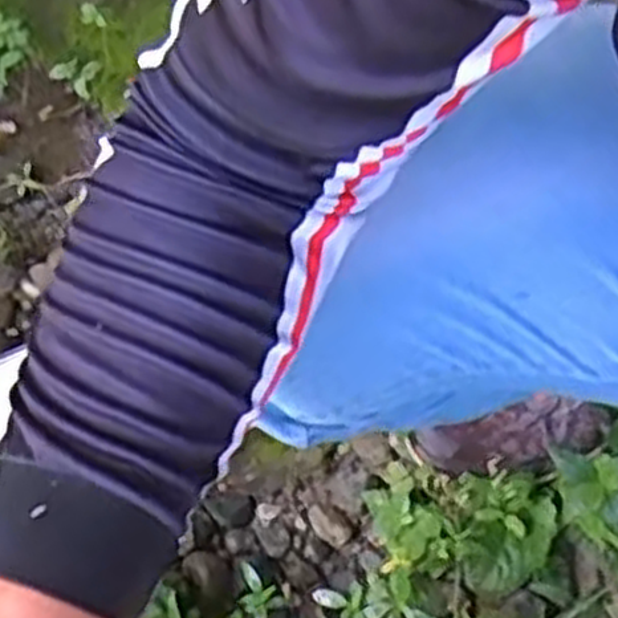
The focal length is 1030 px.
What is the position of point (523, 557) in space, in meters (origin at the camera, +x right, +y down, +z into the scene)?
(0.152, 0.178, 0.753)

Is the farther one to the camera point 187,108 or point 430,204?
point 430,204

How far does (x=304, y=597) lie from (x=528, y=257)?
383 mm

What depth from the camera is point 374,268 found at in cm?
46.7

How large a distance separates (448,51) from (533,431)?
0.503 metres

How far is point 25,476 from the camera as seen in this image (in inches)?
13.60

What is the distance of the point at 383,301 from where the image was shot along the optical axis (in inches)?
18.61

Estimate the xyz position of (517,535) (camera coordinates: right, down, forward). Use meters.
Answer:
(0.149, 0.163, 0.758)

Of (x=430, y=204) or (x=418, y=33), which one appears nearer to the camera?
(x=418, y=33)

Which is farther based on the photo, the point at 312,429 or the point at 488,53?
the point at 312,429

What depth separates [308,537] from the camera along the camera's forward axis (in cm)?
79.9

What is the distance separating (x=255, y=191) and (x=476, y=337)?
156 millimetres

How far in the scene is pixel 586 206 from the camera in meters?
0.482

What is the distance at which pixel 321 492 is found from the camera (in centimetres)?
81.8

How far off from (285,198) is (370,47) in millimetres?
83

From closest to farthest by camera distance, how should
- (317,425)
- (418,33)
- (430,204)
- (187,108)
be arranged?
(418,33) < (187,108) < (430,204) < (317,425)

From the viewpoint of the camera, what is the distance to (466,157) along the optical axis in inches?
18.14

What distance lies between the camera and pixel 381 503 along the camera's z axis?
782mm

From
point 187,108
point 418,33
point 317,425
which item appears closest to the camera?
point 418,33

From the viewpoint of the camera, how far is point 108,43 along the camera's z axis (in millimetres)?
1041

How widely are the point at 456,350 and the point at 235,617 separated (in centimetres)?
34.3

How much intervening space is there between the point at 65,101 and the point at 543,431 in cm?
58.1

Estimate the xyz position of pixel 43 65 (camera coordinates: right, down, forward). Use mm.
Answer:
(-280, -256, 1070)
